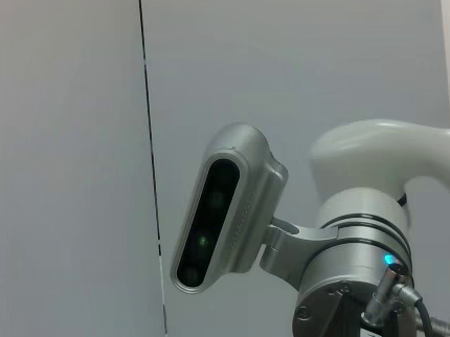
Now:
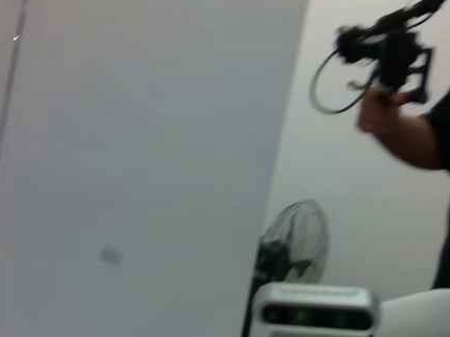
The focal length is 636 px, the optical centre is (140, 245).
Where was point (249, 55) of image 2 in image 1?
[399, 7]
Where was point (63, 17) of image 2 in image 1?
[195, 35]
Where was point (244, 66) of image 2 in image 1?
[396, 20]
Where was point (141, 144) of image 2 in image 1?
[305, 134]
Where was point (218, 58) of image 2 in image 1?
[365, 21]
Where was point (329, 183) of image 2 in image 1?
out of view
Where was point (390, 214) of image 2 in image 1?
out of view
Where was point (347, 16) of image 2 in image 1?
out of view
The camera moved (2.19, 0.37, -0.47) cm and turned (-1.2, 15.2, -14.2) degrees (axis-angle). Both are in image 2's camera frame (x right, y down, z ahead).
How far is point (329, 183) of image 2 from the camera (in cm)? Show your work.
In image 1: out of view, so can't triangulate
Depth ≈ 254.9 cm
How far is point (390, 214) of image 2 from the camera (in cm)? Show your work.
In image 1: out of view, so can't triangulate
Depth ≈ 251.0 cm
